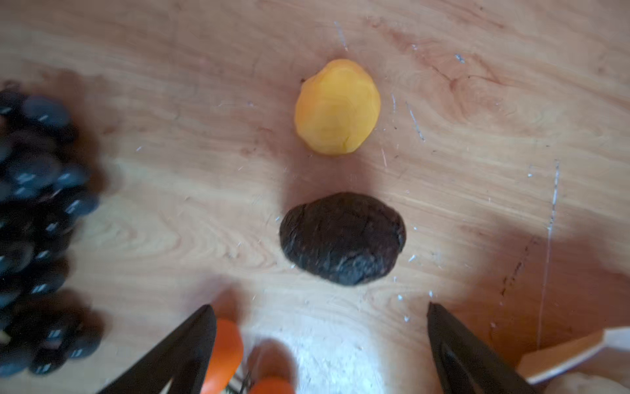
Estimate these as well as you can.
[request] Camera-to-dark avocado at 343,239 range in cm? Number only.
[reply] 12.4
[request] I want the one farther from the camera, the small yellow fruit at 337,107 or the spot at pixel 217,288.
[reply] spot at pixel 217,288
[request] What is the depth value of the spot at pixel 462,97 in cm? Number only.
[reply] 18.7
[request] ok so the spot at pixel 553,312 and the spot at pixel 74,97, which one is further away from the camera in this shot
[reply] spot at pixel 553,312
